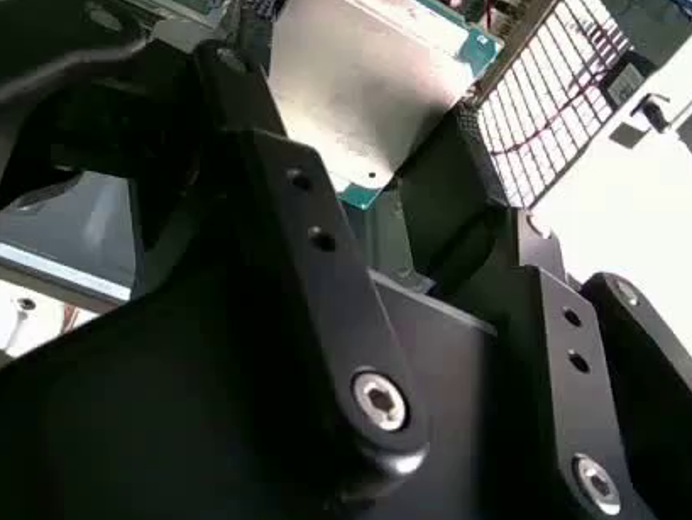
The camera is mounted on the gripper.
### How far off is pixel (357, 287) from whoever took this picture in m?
0.077 m from the camera.

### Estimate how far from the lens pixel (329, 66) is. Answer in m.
Around 0.150 m.

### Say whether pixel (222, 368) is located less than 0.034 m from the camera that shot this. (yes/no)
no

